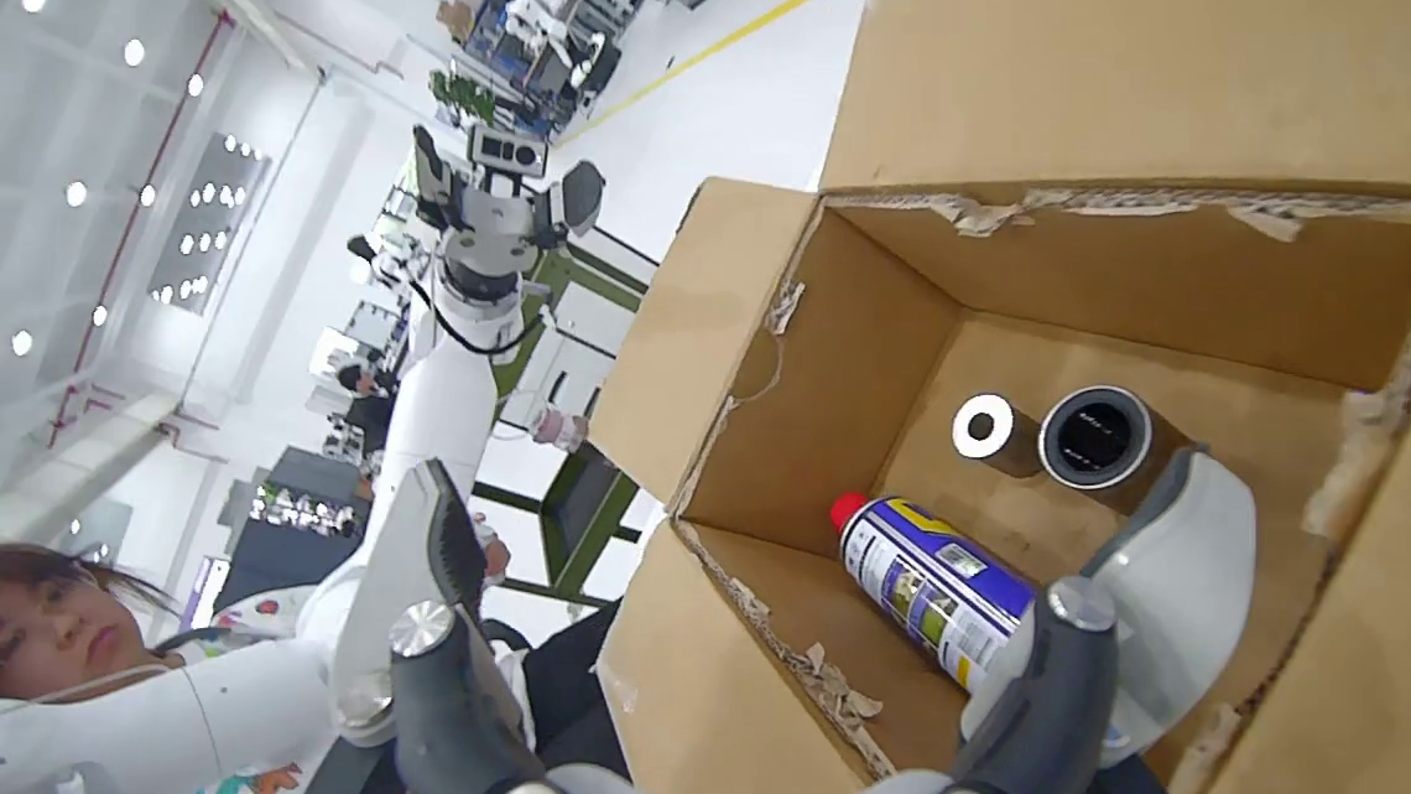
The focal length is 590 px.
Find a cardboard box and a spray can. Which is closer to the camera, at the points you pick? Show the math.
Cardboard box: pixel (1202, 148), depth ≈ 17.6 cm
Spray can: pixel (959, 606), depth ≈ 30.3 cm
Comparison: 17.6 < 30.3
Answer: cardboard box
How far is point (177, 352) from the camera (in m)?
5.440
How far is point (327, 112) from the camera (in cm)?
561.5
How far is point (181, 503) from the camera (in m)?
4.997
